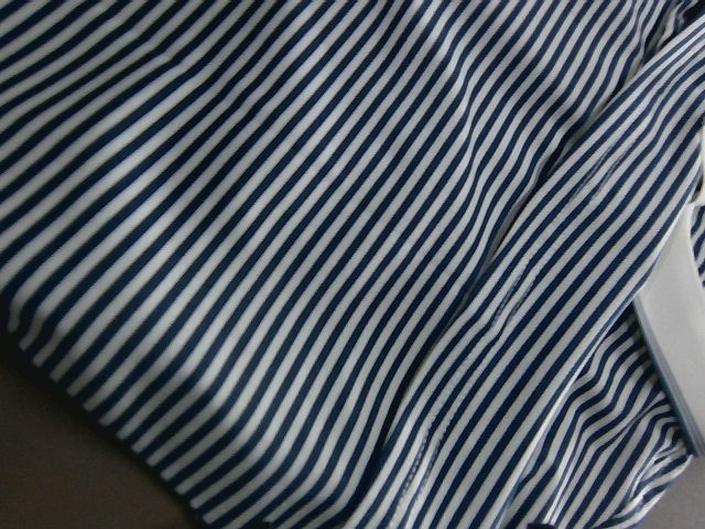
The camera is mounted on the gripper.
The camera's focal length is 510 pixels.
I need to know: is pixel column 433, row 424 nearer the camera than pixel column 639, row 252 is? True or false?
true
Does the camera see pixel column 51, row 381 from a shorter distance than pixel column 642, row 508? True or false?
true
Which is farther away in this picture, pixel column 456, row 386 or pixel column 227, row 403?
pixel column 456, row 386
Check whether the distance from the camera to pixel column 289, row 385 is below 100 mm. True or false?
false
